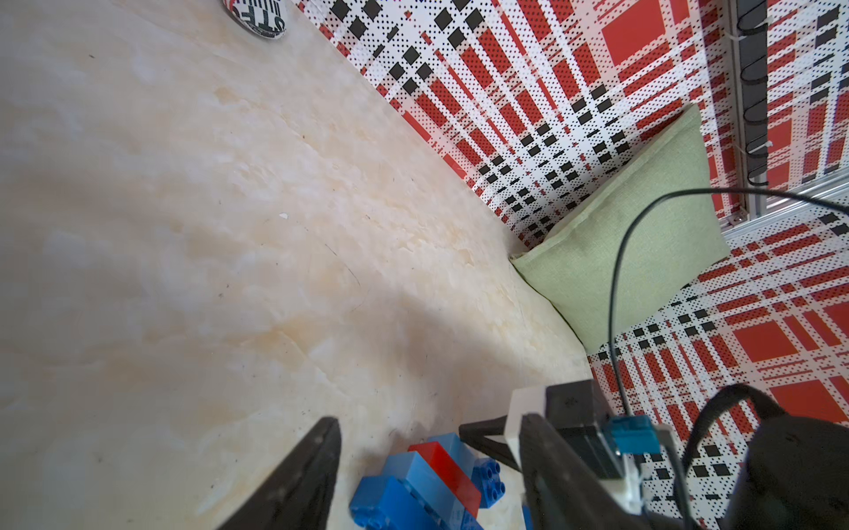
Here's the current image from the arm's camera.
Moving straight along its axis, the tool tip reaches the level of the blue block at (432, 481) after 6.5 cm.
